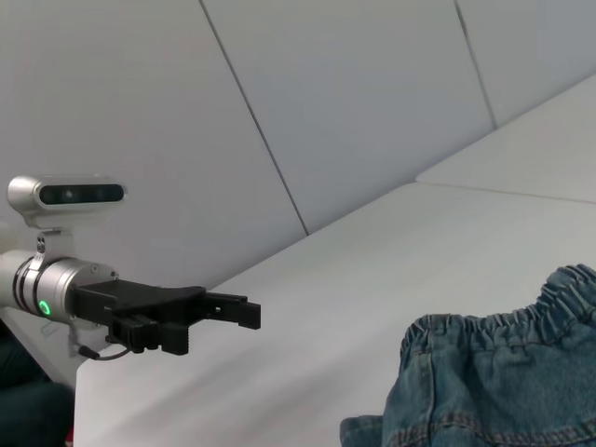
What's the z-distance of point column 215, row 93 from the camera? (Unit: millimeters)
Roughly 837 millimeters.
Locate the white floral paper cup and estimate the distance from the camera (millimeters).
I can't find the white floral paper cup in this picture.
